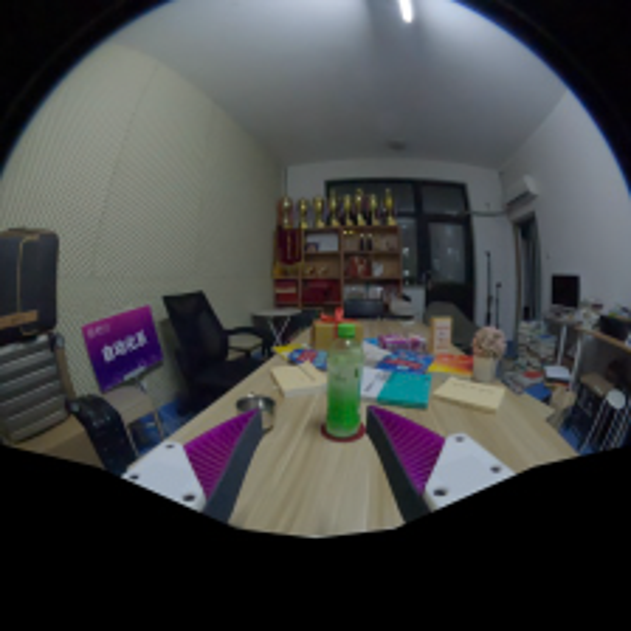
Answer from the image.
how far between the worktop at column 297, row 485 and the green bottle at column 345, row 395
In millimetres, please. 177 millimetres
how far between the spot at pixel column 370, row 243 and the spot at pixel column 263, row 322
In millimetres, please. 1820 millimetres
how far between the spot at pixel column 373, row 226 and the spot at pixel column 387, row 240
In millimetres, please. 286 millimetres
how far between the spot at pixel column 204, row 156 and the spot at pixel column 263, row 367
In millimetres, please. 2112 millimetres
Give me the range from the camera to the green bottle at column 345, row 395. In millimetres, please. 411 millimetres
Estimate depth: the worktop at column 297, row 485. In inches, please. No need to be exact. 12 inches
